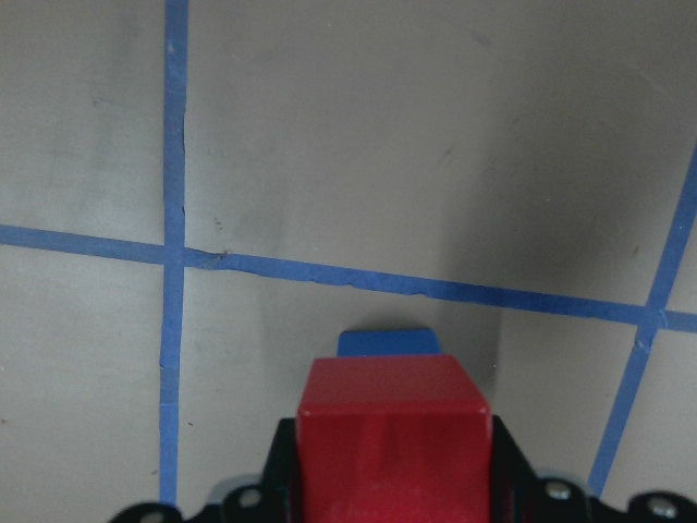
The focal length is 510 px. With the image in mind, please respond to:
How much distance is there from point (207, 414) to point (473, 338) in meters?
0.15

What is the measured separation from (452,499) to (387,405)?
3.0 cm

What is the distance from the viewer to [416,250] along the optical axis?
0.797ft

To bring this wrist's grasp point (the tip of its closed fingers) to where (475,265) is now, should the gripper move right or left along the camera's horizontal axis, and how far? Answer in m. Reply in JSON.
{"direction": "right", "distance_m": 0.048}

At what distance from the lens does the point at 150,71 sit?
22.3 centimetres

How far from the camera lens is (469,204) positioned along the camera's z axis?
236 millimetres

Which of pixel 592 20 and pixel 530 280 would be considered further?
pixel 530 280

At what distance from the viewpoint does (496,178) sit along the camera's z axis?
0.760 feet

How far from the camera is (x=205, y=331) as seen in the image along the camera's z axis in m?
0.26

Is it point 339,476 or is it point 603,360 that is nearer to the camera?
point 339,476

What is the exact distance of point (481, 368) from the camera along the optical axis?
260 mm

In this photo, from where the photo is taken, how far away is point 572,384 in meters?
0.26

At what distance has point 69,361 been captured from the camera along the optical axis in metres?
0.27

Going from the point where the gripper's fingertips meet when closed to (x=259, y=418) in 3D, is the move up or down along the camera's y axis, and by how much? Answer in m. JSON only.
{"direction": "down", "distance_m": 0.027}

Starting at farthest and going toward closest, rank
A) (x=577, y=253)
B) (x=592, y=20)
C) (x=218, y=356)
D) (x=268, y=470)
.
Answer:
1. (x=218, y=356)
2. (x=577, y=253)
3. (x=592, y=20)
4. (x=268, y=470)

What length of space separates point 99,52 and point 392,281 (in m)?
0.17

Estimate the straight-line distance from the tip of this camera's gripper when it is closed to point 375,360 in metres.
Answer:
0.03

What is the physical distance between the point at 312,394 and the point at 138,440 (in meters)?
0.18

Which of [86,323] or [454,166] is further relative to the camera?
[86,323]

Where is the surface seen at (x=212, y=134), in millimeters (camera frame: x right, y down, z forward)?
(-62, -58, 230)

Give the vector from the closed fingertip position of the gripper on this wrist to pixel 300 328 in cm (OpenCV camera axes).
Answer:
(-3.7, -2.4, 9.7)

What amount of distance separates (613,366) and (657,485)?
8.2 cm

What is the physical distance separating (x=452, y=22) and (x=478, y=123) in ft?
0.14

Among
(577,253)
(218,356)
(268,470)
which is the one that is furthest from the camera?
(218,356)

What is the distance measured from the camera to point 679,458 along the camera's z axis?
27.3 centimetres

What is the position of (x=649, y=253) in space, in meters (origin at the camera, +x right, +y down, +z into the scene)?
(0.142, -0.004, 0.240)

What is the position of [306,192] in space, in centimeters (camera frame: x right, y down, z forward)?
(-2.1, -3.2, 23.6)
